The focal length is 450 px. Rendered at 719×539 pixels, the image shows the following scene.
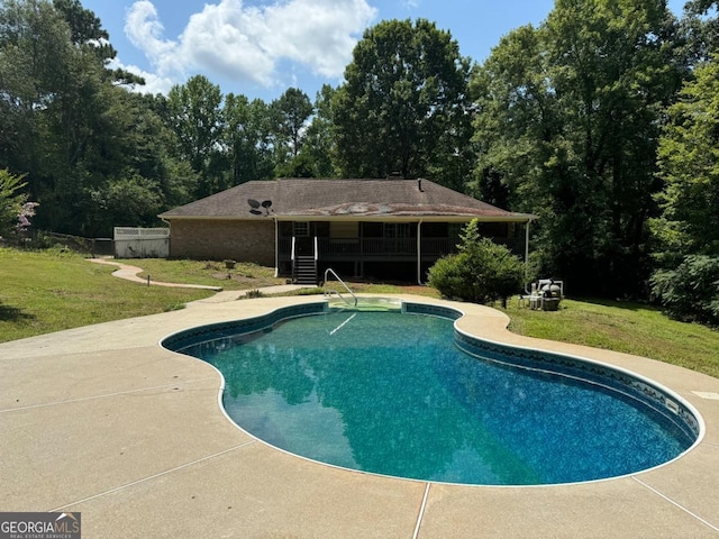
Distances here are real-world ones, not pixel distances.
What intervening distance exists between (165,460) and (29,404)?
8.34ft

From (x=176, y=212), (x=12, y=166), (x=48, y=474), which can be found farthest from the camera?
(x=12, y=166)

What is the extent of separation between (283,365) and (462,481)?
4974 millimetres

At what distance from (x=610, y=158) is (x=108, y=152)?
121ft

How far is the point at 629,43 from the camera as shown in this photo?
2250 centimetres

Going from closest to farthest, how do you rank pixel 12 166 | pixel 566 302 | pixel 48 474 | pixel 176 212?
pixel 48 474
pixel 566 302
pixel 176 212
pixel 12 166

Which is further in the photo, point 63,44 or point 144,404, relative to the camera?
point 63,44

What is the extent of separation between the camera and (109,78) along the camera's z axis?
3959 cm

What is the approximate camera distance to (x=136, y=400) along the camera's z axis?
552cm

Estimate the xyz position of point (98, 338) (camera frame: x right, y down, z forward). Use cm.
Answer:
(-521, 138, 888)

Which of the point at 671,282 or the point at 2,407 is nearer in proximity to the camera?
the point at 2,407

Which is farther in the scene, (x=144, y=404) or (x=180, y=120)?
(x=180, y=120)

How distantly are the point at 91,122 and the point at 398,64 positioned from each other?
25.4 meters

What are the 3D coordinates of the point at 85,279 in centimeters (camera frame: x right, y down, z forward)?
(-1036, 36, 1686)

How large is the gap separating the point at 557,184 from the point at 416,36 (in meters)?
21.5

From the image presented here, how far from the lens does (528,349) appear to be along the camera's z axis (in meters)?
8.54

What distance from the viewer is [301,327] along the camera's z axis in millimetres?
12297

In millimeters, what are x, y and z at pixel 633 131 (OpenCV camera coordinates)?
(13998, -7042, 22781)

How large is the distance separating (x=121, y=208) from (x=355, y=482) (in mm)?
35566

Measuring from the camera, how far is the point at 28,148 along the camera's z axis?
3284 cm

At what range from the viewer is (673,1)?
22609mm

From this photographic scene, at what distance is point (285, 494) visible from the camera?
11.6 feet

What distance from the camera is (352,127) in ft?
124
